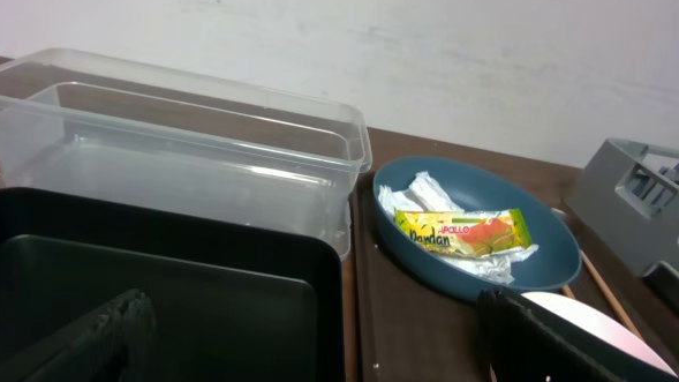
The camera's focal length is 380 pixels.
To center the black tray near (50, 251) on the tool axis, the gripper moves 20.6 cm to the left and 10.9 cm down.
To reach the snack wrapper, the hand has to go right.
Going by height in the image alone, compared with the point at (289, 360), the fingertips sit higher.
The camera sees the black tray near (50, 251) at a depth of 29.1 cm.
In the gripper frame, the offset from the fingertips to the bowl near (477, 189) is 19.5 cm to the right, 13.7 cm down and 31.9 cm forward.
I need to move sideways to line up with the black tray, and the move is 20.6 cm to the left.
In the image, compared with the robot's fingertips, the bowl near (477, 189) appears higher.
